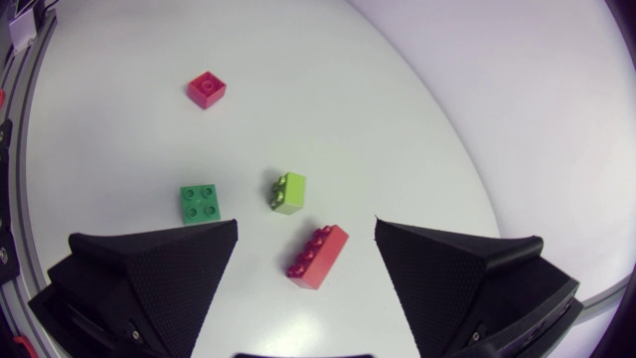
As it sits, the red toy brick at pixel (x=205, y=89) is 2.2 cm tall.
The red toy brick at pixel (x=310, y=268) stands 3.1 cm high.
